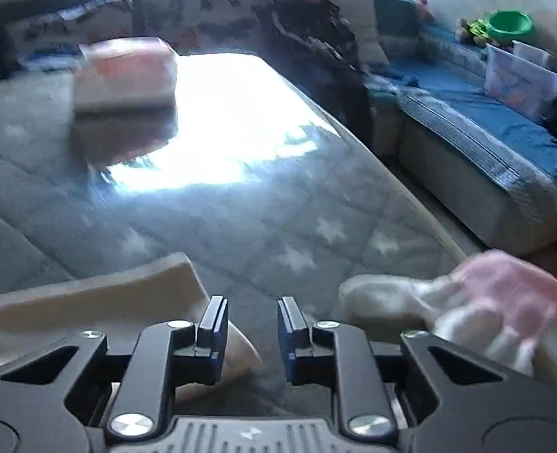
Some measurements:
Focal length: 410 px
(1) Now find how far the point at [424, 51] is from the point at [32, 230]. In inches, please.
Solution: 91.7 in
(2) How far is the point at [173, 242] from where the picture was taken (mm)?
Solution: 246 mm
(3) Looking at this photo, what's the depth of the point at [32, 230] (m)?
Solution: 0.238 m
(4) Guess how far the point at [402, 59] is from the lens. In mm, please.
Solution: 2007 mm
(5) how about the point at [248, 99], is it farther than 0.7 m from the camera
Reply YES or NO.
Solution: NO
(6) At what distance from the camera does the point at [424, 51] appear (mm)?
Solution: 2082 mm
